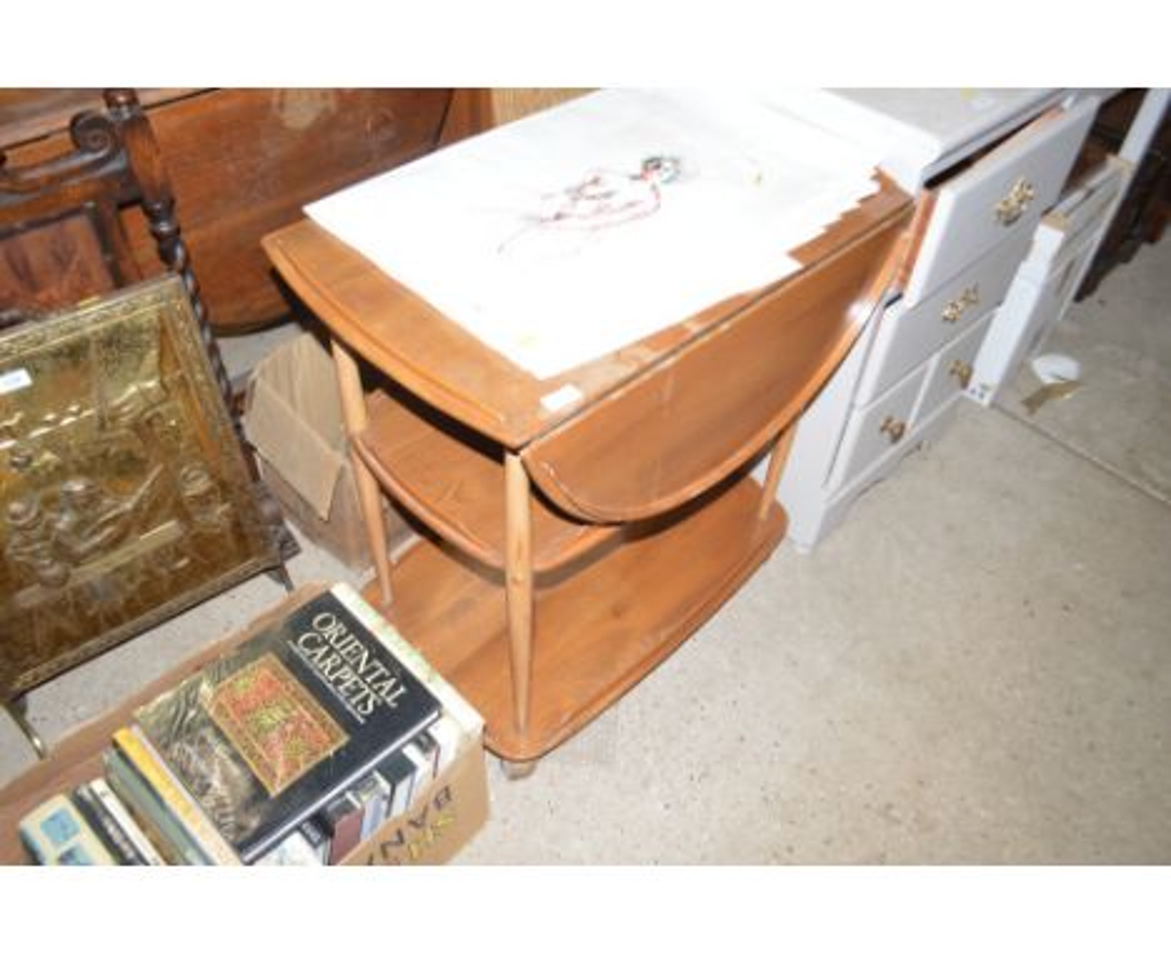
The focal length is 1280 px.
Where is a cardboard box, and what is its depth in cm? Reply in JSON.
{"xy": [311, 449], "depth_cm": 176.1}
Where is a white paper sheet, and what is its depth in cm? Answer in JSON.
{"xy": [581, 256], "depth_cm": 132.5}
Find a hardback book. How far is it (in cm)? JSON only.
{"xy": [288, 719], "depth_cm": 142.6}
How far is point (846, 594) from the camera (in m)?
1.947
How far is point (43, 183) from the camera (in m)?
1.376
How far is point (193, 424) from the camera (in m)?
1.581
